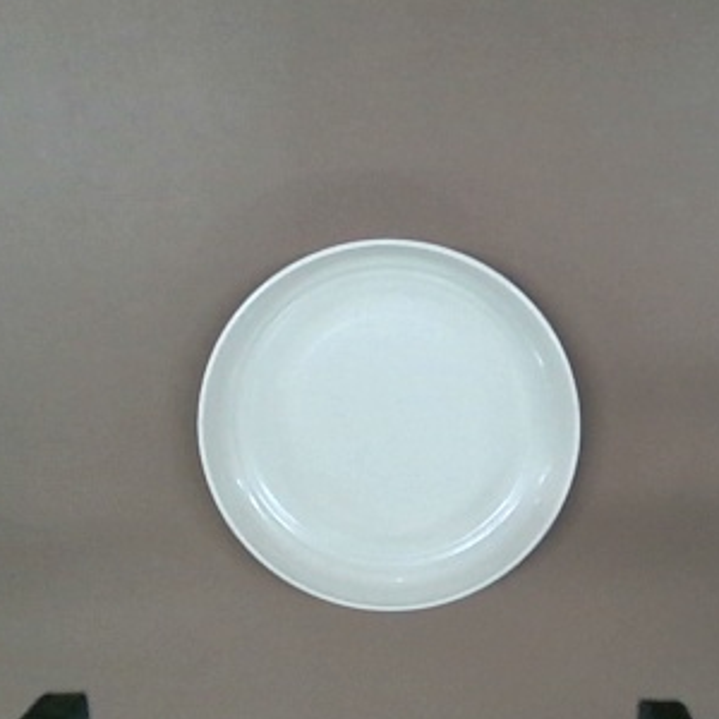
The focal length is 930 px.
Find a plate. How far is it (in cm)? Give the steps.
Pixel: (391, 413)
Edges: (200, 425), (578, 425)
Size in pixels = 578 - 200 = 378 px
Physical size ≈ 19.7 cm
Depth = focal length · physical size / size in pixels = 930 · 19.7 / 378 = 48.5 cm
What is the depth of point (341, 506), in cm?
50.9
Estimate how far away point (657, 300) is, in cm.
49.3
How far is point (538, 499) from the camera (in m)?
0.496
